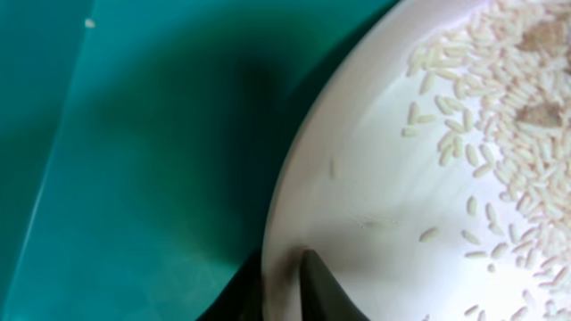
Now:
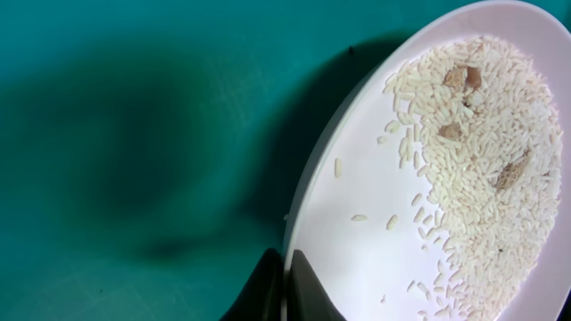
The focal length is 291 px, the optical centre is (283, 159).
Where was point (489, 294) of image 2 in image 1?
out of view
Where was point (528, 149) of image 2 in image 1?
out of view
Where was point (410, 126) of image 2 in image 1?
moved
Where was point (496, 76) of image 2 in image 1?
out of view
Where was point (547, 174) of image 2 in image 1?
out of view
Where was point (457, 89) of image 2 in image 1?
moved
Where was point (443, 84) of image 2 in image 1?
moved
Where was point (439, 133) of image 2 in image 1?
moved
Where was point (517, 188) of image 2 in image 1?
out of view
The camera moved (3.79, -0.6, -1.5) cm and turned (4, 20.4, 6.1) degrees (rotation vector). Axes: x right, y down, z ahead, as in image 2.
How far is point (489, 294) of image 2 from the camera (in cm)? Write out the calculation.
In image 1: out of view, so can't triangulate
Depth ≈ 14.7 cm
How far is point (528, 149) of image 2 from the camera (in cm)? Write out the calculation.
In image 1: out of view, so can't triangulate
Depth ≈ 13.6 cm
